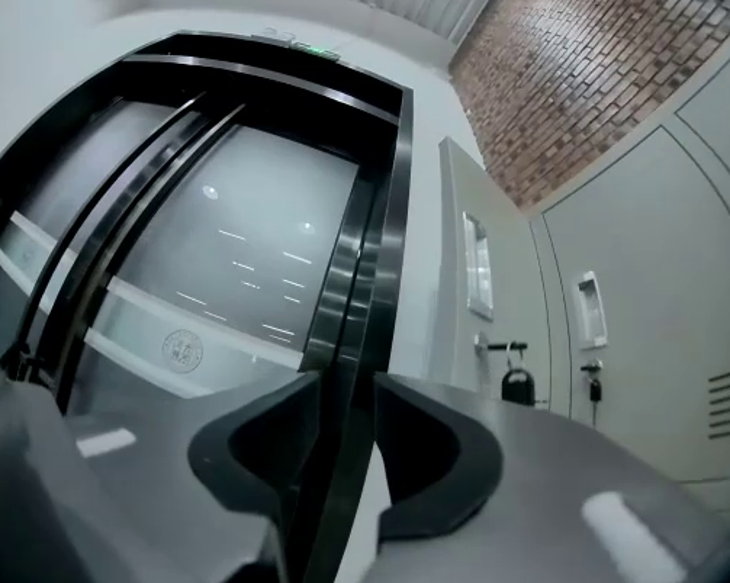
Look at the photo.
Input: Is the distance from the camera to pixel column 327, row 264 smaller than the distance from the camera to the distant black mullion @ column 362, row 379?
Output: no
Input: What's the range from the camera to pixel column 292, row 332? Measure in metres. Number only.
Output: 0.673
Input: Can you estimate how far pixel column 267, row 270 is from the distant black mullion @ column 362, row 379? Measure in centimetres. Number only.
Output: 47.2
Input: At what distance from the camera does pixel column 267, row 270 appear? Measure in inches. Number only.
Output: 27.5
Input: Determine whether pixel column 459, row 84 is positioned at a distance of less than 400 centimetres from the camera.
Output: yes
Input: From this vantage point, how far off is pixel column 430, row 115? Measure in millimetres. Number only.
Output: 1142
